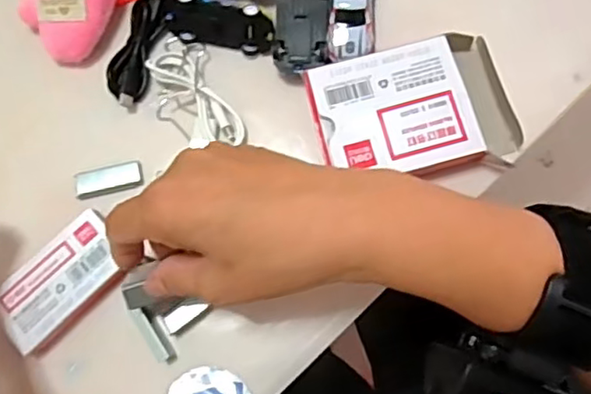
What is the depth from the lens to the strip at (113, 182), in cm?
34.4
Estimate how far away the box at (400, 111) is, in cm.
34.3
